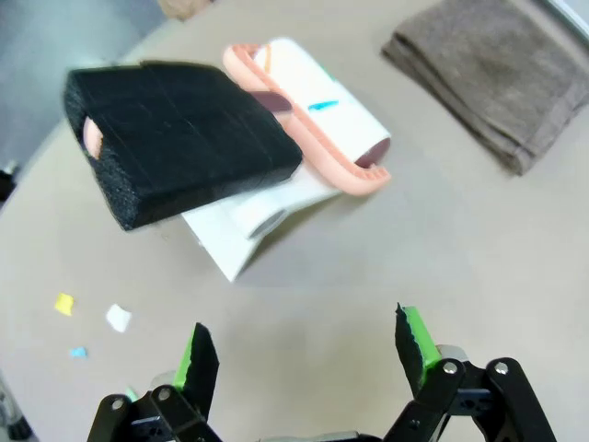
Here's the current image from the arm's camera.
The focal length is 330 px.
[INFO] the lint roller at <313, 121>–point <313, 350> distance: 157 mm
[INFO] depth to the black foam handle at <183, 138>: 112 mm
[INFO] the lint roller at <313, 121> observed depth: 180 mm
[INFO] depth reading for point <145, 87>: 116 mm
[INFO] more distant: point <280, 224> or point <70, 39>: Point <70, 39>
